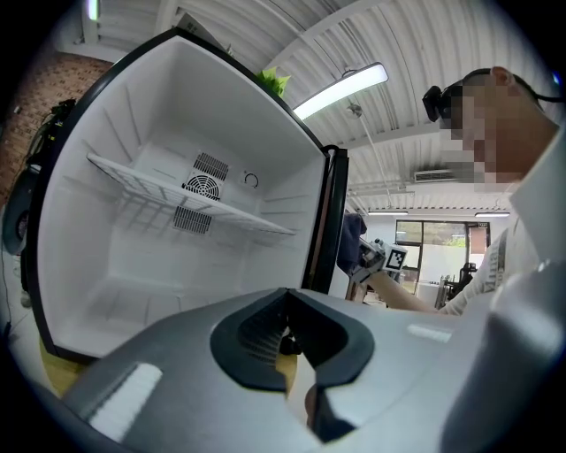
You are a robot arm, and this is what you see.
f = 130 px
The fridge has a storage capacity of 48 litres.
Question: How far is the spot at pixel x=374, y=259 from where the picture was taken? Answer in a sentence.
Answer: In this image, the depth of the spot at pixel x=374, y=259 is roughly 29.7 centimeters.

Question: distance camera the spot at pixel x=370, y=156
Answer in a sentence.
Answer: The spot at pixel x=370, y=156 lies at roughly 223.3 centimeters from the camera.

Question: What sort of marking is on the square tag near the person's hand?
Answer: A black and white coded pattern

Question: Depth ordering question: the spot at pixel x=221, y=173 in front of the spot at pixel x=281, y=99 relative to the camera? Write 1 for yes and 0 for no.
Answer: 0

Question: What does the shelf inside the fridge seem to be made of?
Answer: White-coated wire

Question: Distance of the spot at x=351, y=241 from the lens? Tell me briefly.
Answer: The spot at x=351, y=241 is at a depth of 30.1 centimeters.

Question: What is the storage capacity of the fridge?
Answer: The fridge has a storage capacity of 48 litres.

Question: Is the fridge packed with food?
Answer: No, it's empty.

